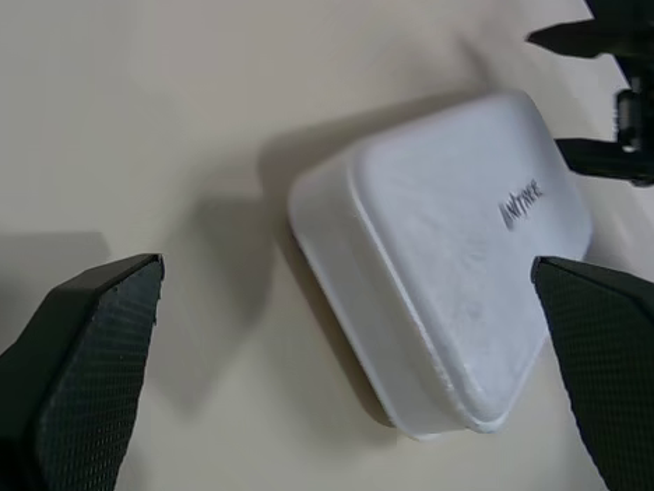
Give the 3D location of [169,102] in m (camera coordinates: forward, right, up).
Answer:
(0.142, -0.041, 0.038)

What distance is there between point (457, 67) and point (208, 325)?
0.731 ft

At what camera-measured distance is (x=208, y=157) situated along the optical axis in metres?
0.147

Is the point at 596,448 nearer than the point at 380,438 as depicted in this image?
Yes

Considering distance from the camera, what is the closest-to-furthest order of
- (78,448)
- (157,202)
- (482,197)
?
1. (78,448)
2. (157,202)
3. (482,197)

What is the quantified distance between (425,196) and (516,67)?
244mm

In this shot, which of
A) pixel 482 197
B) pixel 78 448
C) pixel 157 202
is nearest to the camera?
pixel 78 448

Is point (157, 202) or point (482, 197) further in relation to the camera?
point (482, 197)

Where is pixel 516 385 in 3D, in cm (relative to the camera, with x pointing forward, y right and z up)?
(16.0, 5.4, -4.0)

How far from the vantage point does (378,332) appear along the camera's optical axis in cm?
15.1

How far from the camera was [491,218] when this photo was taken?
18.2cm

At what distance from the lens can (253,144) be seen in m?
0.160

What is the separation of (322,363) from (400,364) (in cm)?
2.2

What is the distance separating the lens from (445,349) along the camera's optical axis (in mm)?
143

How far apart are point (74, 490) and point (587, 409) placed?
7.4 cm

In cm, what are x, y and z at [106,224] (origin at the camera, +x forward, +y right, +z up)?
(12.0, -4.9, 0.5)

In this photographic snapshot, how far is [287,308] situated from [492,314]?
6.0cm

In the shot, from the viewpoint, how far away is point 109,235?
4.72 inches

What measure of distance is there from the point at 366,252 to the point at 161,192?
0.053m

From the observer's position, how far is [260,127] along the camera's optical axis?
164 millimetres

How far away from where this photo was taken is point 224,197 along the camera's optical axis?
0.483ft

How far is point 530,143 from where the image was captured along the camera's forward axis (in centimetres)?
24.2

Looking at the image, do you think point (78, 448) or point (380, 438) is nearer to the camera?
point (78, 448)
